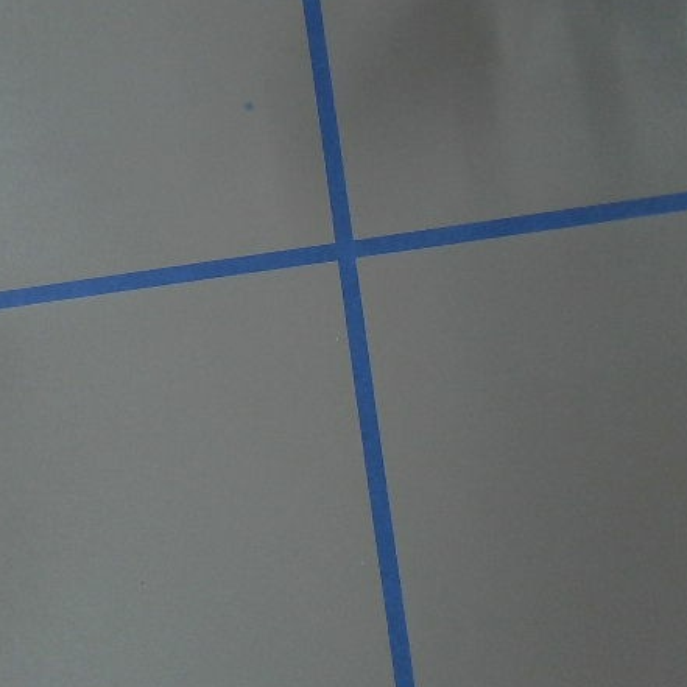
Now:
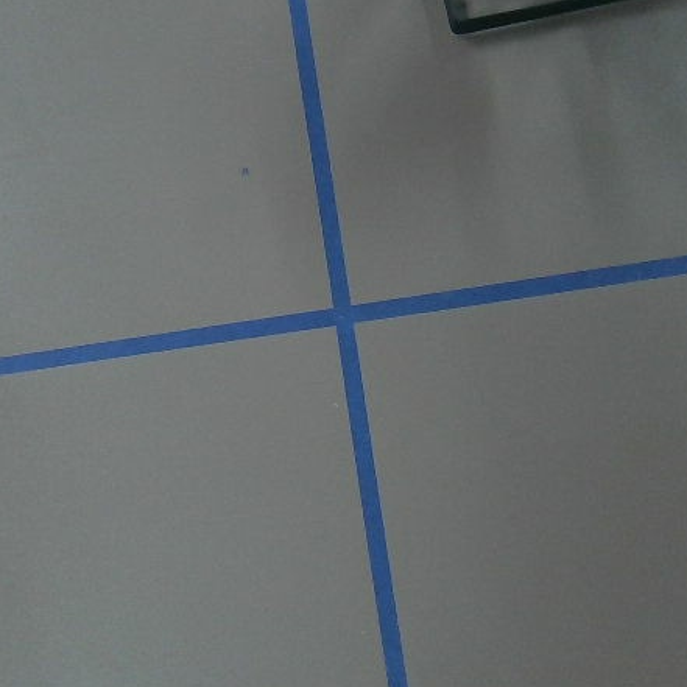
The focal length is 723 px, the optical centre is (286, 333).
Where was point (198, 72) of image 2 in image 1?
[202, 7]
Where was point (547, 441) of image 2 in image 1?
[547, 375]
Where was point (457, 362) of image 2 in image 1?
[458, 296]
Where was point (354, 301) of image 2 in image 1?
[356, 236]
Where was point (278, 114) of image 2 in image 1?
[281, 49]
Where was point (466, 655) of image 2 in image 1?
[464, 586]
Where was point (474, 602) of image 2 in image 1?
[472, 534]
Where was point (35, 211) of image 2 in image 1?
[37, 145]
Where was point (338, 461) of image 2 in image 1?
[339, 395]
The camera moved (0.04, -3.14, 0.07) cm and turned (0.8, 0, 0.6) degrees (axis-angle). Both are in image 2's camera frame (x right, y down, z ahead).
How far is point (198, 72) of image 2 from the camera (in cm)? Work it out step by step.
Match in image 1: (202, 7)
Lens distortion: small
Corrected for the turn = (202, 7) rotated by (-0.8, 0, -0.6) degrees = (199, 20)
Shift in y = 20 - 72 = -52 px
Pixels from centre = 20 - 333 = -313 px
Depth = (focal length * move down - pixels from centre * move ahead) / shift = (723 * (-3.14) - (-313) * 0.07) / (-52) = (-2270.22 - (-21.91)) / (-52) = -2248.31 / (-52) = 43.2 cm
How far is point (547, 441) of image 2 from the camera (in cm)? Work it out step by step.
Match in image 1: (547, 375)
Lens distortion: small
Corrected for the turn = (547, 375) rotated by (-0.8, 0, -0.6) degrees = (548, 382)
Shift in y = 382 - 441 = -59 px
Pixels from centre = 382 - 333 = 49 px
Depth = (focal length * move down - pixels from centre * move ahead) / shift = (723 * (-3.14) - 49 * 0.07) / (-59) = (-2270.22 - 3.43) / (-59) = -2273.65 / (-59) = 38.5 cm
